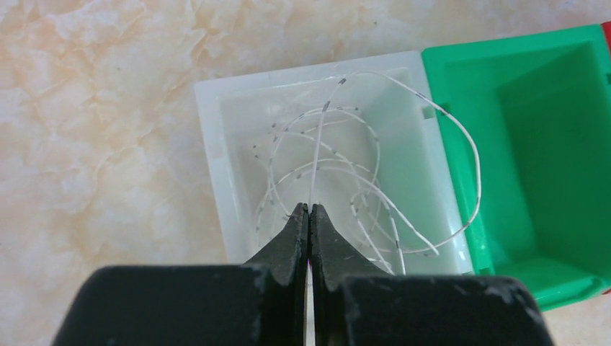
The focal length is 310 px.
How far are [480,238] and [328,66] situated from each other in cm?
12.0

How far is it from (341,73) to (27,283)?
235 mm

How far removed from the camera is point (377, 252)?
22.4cm

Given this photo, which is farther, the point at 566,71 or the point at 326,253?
the point at 566,71

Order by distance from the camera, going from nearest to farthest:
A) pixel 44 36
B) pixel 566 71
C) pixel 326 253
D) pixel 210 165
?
pixel 326 253, pixel 210 165, pixel 566 71, pixel 44 36

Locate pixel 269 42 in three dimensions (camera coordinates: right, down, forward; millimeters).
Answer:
(-32, -99, 237)

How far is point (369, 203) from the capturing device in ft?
0.756

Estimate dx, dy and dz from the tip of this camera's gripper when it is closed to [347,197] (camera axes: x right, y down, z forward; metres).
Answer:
(0.028, -0.001, 0.082)

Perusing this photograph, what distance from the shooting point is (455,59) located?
0.168 meters

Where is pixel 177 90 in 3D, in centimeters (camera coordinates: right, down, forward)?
(-9.6, -6.0, 22.4)

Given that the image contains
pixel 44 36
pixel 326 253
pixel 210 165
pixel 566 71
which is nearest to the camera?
pixel 326 253

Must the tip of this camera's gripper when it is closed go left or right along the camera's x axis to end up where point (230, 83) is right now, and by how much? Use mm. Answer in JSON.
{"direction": "left", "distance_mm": 39}

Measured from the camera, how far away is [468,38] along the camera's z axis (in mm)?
264

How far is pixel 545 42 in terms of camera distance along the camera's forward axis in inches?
7.14

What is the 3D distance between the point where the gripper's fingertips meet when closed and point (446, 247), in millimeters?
75

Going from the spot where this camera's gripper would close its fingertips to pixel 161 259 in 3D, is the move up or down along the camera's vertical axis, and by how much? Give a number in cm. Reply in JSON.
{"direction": "down", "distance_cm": 3.9}

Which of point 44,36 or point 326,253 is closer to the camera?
point 326,253

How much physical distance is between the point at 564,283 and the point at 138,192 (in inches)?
11.45

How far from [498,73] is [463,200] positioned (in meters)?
0.103

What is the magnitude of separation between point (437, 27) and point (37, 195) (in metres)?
0.324

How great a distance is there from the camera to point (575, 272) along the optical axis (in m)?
0.207

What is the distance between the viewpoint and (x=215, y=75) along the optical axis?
0.750 ft

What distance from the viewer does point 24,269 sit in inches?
7.81

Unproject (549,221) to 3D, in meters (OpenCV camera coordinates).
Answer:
(0.173, 0.035, 0.222)

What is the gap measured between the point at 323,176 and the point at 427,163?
86 millimetres

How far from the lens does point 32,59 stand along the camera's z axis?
0.211 metres
